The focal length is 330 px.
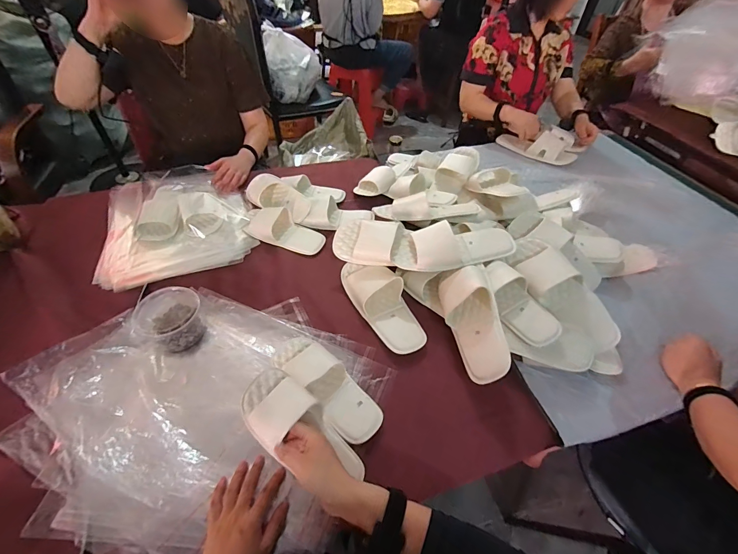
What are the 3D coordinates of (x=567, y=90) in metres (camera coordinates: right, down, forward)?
(0.717, -0.672, 1.202)

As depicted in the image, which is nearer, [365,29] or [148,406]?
[148,406]

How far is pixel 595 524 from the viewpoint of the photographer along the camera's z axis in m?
0.927

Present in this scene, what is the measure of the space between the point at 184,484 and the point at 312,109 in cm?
187.6

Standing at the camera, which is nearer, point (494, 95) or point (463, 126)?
point (494, 95)

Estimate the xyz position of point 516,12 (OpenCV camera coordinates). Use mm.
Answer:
(480, -864, 1085)

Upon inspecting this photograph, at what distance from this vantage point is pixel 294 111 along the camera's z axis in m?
1.869

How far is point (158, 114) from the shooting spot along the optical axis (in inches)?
40.41

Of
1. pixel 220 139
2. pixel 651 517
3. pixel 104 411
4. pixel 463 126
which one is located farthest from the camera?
pixel 463 126

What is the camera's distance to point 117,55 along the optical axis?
90.1cm

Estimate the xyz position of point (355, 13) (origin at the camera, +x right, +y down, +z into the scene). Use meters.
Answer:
(-0.071, -1.430, 1.807)

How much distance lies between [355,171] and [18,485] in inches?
39.50

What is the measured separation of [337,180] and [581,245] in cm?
69.3

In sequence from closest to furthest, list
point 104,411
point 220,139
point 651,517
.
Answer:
point 104,411
point 651,517
point 220,139

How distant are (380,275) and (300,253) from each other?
22.0cm

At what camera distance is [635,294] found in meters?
0.738

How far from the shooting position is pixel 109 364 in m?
0.583

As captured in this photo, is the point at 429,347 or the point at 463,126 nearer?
the point at 429,347

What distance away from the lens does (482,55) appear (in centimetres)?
112.0

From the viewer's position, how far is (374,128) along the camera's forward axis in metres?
2.266

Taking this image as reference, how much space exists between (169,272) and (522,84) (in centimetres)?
125.8

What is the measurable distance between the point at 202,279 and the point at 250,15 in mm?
1304

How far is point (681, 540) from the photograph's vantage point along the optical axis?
54.3 centimetres
